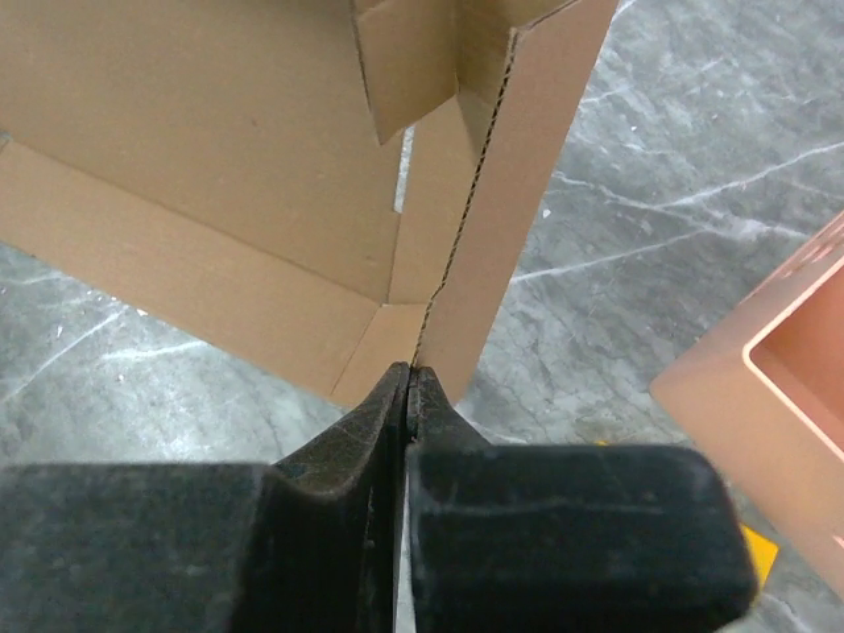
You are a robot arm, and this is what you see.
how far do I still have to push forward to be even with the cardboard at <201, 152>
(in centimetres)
12.7 cm.

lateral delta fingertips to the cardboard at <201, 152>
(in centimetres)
Left: 10.4 cm.

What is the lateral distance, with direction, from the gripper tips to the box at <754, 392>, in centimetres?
Right: 11.4 cm.

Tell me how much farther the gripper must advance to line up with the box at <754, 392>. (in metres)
0.010 m.

